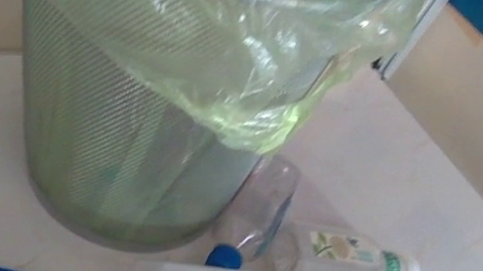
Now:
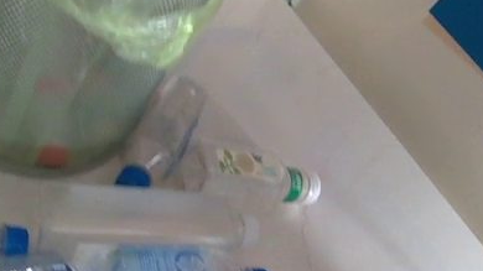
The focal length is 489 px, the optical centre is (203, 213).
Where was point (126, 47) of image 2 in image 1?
[231, 137]
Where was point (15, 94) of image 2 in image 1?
[120, 176]
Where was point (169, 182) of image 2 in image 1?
[259, 262]
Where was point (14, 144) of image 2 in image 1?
[113, 220]
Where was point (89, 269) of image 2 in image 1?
out of view
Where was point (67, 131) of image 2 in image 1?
[164, 211]
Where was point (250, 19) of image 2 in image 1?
[343, 94]
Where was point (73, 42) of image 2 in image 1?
[180, 132]
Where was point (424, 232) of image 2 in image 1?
out of view
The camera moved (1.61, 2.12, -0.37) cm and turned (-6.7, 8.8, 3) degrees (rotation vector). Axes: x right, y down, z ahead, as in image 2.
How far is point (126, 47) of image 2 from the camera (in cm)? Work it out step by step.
Same point in image 1: (231, 137)
Lens distortion: small
Without the rotation = (231, 137) rotated by (6.7, -8.8, -3) degrees = (150, 77)
Parallax in y = 77 − 47 = 30 px
Pixels from centre = 77 − 213 = -136 px
Depth = (focal length × move down − pixels from centre × move ahead) ÷ parallax = (489 × 2.12 − (-136) × (-0.37)) ÷ 30 = (1036.68 − 50.32) ÷ 30 = 986.36 ÷ 30 = 32.9 cm
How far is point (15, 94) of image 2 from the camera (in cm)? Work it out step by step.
Same point in image 1: (120, 176)
Lens distortion: small
Without the rotation = (120, 176) rotated by (6.7, -8.8, -3) degrees = (34, 122)
Parallax in y = 122 − 94 = 28 px
Pixels from centre = 122 − 213 = -91 px
Depth = (focal length × move down − pixels from centre × move ahead) ÷ parallax = (489 × 2.12 − (-91) × (-0.37)) ÷ 28 = (1036.68 − 33.67) ÷ 28 = 1003.01 ÷ 28 = 35.8 cm
